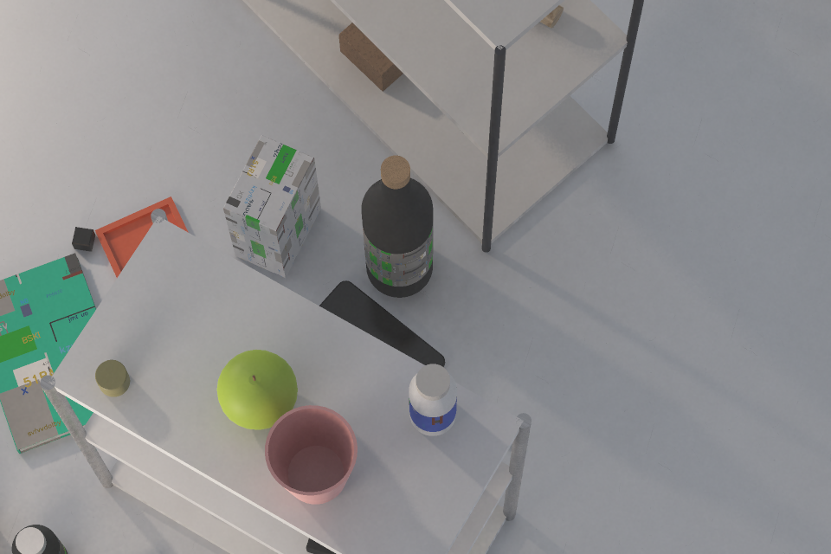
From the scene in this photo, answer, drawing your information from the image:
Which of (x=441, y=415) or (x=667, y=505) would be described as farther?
(x=667, y=505)

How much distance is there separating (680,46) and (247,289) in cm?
75.2

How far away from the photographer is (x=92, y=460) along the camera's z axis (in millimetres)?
2294

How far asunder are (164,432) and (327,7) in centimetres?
74.0

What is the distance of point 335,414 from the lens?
6.338 ft

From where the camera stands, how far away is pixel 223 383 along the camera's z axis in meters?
1.976

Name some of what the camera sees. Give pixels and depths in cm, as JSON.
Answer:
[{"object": "cup", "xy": [312, 453], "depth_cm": 200.8}, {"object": "block", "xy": [83, 239], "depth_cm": 248.4}]

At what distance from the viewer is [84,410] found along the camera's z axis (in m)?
2.424

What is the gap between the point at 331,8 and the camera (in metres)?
2.584

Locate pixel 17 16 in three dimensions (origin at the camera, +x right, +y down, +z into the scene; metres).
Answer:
(-0.471, -0.308, 2.596)

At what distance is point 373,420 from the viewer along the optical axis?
6.633 feet

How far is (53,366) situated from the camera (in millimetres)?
2440

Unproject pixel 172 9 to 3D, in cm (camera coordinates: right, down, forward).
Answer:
(-28.8, -31.8, 259.7)

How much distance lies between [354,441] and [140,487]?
539mm

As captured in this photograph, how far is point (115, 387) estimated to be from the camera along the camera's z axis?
2.009 m

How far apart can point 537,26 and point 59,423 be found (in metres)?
0.685

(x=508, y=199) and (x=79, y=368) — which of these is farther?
(x=508, y=199)
